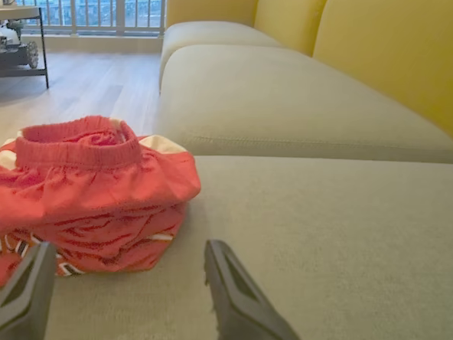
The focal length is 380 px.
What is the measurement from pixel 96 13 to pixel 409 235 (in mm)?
4109

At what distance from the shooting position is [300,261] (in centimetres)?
32.4

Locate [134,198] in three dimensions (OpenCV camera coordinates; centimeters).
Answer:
(-6.2, 1.9, 25.5)

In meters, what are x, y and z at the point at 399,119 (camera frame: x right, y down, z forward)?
(0.336, -0.097, 0.872)

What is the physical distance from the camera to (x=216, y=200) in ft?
1.312

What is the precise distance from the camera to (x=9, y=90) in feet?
7.179

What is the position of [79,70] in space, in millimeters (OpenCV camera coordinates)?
(-1123, -789, 2844)

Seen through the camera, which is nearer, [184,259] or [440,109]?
[184,259]

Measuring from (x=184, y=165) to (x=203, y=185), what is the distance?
0.072m

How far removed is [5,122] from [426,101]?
1.643 m

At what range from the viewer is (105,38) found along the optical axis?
3821 millimetres

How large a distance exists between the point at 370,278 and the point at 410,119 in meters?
0.668

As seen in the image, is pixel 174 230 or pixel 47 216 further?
pixel 174 230

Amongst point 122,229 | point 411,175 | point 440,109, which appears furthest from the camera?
point 440,109

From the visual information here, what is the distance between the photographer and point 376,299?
296 millimetres

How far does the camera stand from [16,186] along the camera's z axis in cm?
25.6

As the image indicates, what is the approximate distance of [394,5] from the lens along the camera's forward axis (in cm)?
122.4

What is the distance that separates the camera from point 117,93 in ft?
7.672

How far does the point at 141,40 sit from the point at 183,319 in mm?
3917

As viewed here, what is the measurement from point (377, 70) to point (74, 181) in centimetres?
116.5

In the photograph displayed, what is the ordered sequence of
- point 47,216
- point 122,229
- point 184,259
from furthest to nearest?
point 184,259, point 122,229, point 47,216

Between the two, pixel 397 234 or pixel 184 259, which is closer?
pixel 184 259

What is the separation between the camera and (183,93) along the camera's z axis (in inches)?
37.67
